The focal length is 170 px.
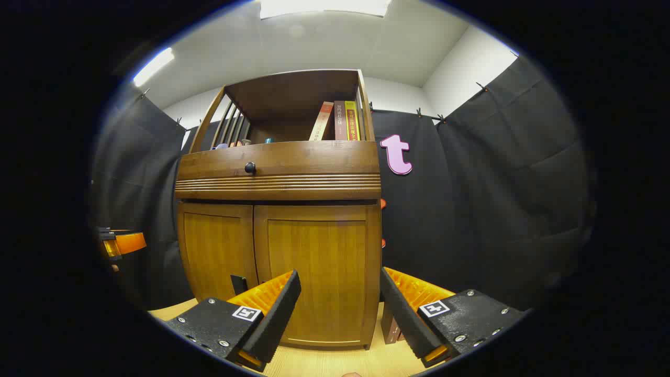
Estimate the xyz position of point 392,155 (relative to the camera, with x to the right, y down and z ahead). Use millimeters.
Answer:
(338, -252, 941)

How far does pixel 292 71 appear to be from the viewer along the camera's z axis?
20.32 inches

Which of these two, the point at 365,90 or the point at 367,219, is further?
the point at 365,90

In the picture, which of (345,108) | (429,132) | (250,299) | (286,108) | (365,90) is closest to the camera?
(250,299)

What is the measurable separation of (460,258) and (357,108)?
109.9 cm

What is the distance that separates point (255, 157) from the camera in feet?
1.192

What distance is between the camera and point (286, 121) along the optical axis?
85.1 cm

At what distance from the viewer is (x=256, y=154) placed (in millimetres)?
366

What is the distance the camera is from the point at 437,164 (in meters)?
0.955

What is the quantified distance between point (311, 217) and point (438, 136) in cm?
119.9

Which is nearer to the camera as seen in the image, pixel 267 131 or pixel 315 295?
pixel 315 295

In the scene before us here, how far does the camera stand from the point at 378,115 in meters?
1.060

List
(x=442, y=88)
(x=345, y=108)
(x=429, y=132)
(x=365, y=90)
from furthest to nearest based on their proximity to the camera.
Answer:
(x=442, y=88)
(x=429, y=132)
(x=345, y=108)
(x=365, y=90)

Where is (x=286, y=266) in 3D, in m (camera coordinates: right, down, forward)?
(-0.113, 0.192, 0.335)

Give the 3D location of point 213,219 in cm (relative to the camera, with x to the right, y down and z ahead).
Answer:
(-32.0, 8.0, 34.5)

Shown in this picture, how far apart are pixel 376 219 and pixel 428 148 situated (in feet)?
3.067

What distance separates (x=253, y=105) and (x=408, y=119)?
3.473ft

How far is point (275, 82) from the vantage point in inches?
22.10

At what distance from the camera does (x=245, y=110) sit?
0.724m

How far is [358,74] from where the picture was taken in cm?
51.5

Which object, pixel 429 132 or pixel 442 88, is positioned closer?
pixel 429 132

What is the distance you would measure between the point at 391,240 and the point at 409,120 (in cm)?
97.2

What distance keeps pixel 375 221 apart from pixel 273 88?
76.3cm
